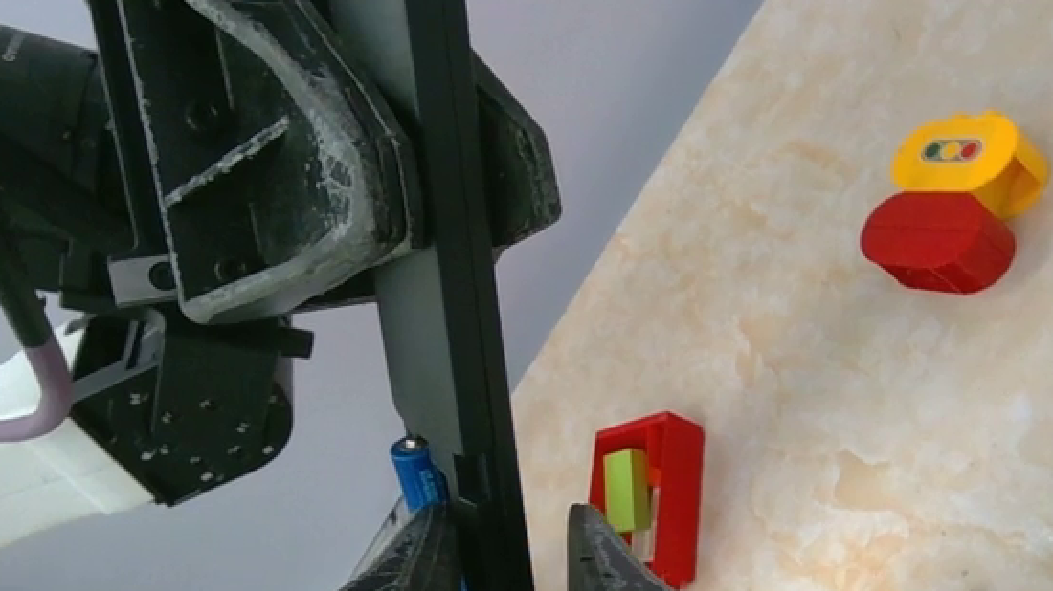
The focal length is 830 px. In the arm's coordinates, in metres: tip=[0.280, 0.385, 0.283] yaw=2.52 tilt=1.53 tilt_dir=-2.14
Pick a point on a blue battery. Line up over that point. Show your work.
Blue battery: pixel (424, 488)
Spot straight below the gripper: (512, 521)
Gap right in the picture ≈ 0.001 m
Gap up in the picture ≈ -0.001 m
Picture right, in the arm's axes = (cos(yaw), sin(yaw)) = (cos(2.52), sin(2.52)) = (-0.813, 0.582)
Picture up, in the arm's axes = (-sin(yaw), cos(yaw)) = (-0.582, -0.813)
Move = gap right · picture right + gap up · picture up = 0.001 · (-0.813, 0.582) + (-0.001) · (-0.582, -0.813) = (0.000, 0.001) m
Target = tip + move = (0.280, 0.385) + (0.000, 0.001) = (0.280, 0.386) m
Length of the move = √(0.000² + 0.001²) = 0.001 m
Lined up before moving (within 0.02 m)? 0.001 < 0.02, so yes
